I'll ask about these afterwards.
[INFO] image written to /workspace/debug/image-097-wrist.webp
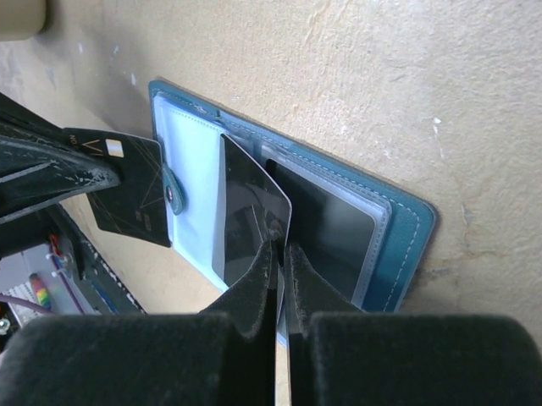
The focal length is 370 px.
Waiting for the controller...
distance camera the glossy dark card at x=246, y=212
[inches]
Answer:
6.5 in
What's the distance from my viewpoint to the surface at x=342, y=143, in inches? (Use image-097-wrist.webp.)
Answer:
4.9 in
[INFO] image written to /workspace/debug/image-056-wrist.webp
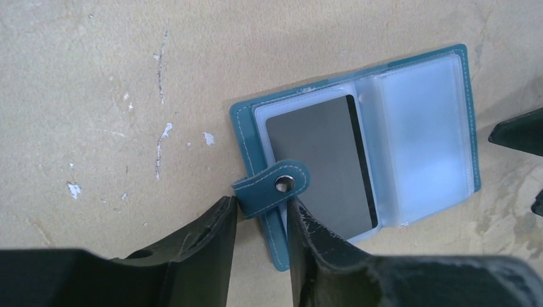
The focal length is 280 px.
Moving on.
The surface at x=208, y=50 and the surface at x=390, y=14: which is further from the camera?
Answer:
the surface at x=390, y=14
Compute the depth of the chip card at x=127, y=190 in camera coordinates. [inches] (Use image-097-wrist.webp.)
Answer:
8.9 in
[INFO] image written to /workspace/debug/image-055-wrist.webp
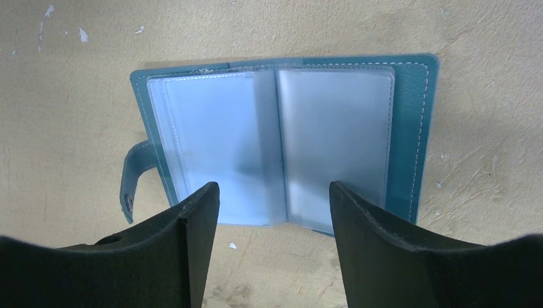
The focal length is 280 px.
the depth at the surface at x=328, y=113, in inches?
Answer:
5.9 in
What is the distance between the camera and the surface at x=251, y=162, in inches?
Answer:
6.4 in
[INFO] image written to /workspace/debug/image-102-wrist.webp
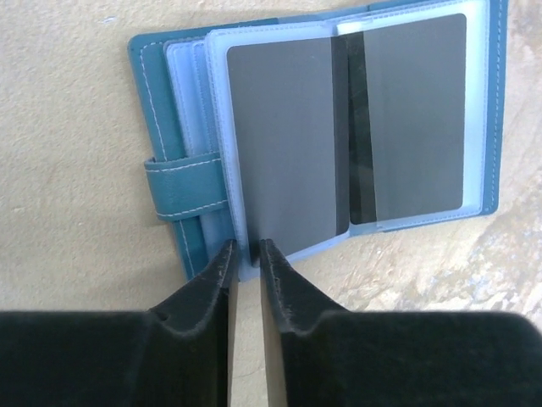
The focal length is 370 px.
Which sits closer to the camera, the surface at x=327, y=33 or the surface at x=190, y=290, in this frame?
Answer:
the surface at x=190, y=290
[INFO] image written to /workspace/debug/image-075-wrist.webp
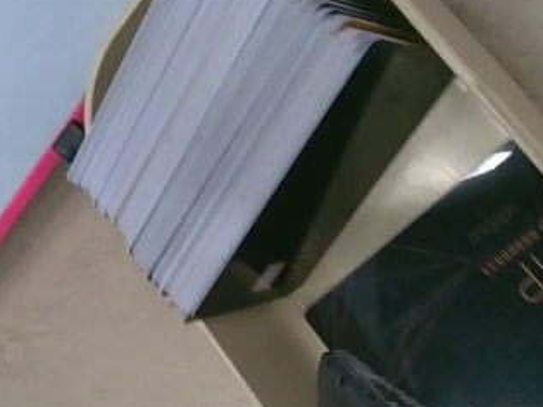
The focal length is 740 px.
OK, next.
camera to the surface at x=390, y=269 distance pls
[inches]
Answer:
8.7 in
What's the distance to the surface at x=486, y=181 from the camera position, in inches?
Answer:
8.1 in
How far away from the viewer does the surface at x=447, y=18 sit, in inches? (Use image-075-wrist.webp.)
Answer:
7.5 in
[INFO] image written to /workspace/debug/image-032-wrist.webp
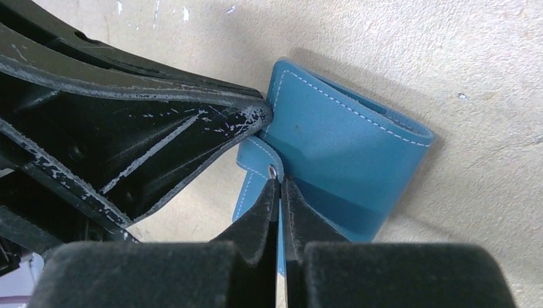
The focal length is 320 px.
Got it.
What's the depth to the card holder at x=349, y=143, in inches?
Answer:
5.1 in
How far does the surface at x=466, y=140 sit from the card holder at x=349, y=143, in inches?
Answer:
1.7 in
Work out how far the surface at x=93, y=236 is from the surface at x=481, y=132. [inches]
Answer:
6.0 in
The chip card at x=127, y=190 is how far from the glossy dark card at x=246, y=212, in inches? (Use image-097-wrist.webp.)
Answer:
3.8 in
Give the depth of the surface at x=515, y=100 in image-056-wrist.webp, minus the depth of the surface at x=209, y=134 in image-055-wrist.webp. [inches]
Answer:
1.5 in
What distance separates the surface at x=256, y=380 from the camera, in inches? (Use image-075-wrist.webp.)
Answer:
8.2 in
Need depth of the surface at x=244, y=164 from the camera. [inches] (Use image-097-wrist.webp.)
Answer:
6.2 in
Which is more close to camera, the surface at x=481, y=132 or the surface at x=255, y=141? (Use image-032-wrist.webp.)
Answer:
the surface at x=481, y=132
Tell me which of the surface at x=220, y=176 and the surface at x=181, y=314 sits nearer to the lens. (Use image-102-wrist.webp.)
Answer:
the surface at x=181, y=314
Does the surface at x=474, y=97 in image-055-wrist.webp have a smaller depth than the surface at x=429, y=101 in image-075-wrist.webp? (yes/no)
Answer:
yes
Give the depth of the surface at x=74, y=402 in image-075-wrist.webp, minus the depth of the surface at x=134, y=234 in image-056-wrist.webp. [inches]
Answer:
6.2 in
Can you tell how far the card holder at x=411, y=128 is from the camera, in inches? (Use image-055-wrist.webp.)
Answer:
5.7 in
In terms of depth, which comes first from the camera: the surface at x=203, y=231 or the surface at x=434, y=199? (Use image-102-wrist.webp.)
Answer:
the surface at x=203, y=231
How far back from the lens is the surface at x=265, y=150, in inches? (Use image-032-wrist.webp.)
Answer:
6.1 in
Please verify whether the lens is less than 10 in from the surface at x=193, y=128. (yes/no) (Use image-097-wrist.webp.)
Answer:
yes
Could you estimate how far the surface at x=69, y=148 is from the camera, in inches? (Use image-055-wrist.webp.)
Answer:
7.7 in
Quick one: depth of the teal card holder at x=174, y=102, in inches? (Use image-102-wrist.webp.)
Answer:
5.0 in
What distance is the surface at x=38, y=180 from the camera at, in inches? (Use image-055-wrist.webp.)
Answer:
8.4 in
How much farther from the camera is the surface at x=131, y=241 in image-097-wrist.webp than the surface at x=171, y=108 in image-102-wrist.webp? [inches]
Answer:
7.3 in
